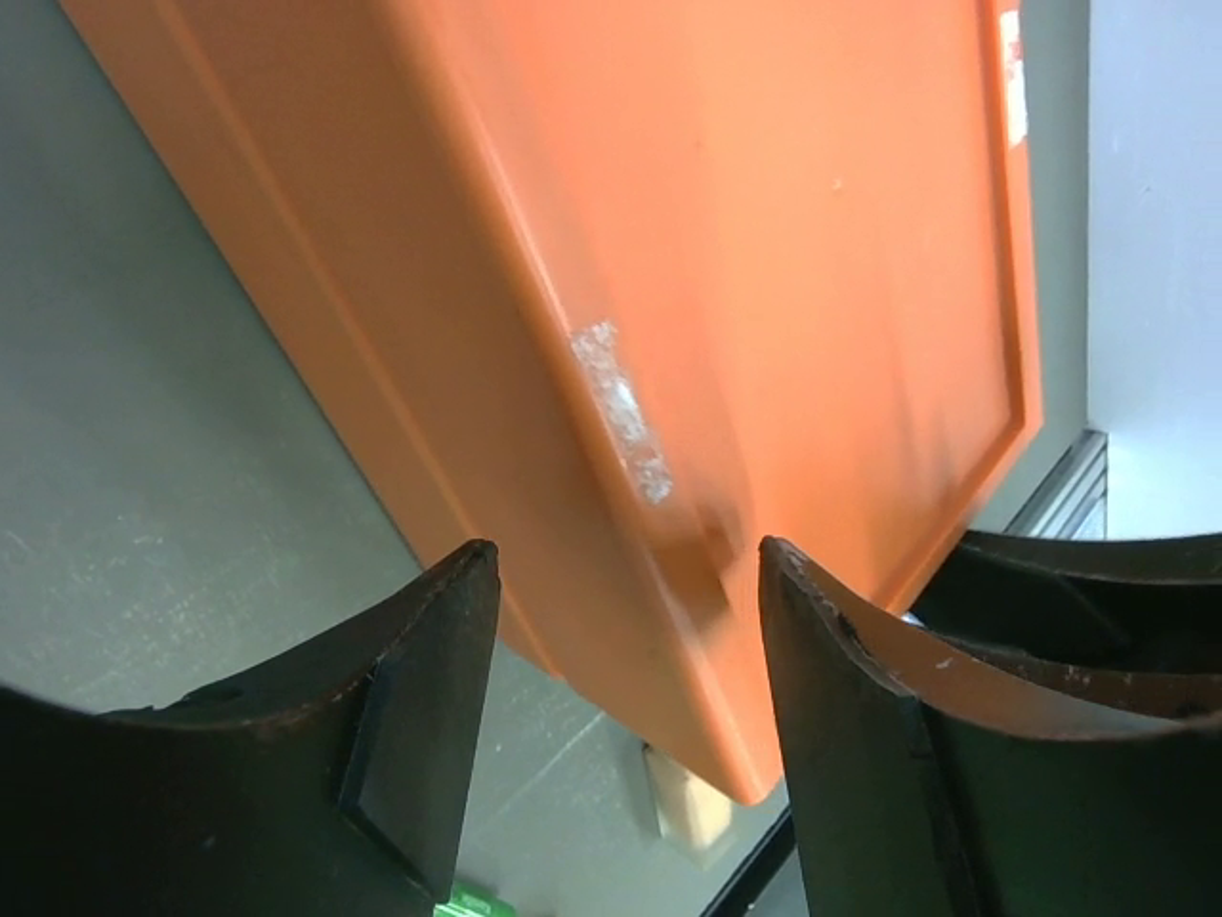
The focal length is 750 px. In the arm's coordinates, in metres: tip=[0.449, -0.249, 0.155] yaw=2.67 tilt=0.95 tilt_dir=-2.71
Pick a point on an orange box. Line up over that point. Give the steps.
Orange box: pixel (642, 287)
Spot straight below the gripper: (625, 555)
Offset right in the picture ~ -0.008 m, after correcting for the viewing angle (in raw pixels, the point is right of the landing spot)
Offset up in the picture ~ 0.052 m
Picture right, in the arm's axes = (cos(yaw), sin(yaw)) = (cos(2.67), sin(2.67)) = (-0.891, 0.454)
Picture up, in the arm's axes = (-sin(yaw), cos(yaw)) = (-0.454, -0.891)
Move = offset right * picture right + offset up * picture up = -0.008 * (-0.891, 0.454) + 0.052 * (-0.454, -0.891) = (-0.016, -0.050) m
Goal = tip + move = (0.449, -0.249) + (-0.016, -0.050) = (0.433, -0.299) m
Length of the move = sqrt((-0.016)**2 + (-0.050)**2) = 0.052 m
Lined up already (within 0.02 m)? 0.052 >= 0.02, so no
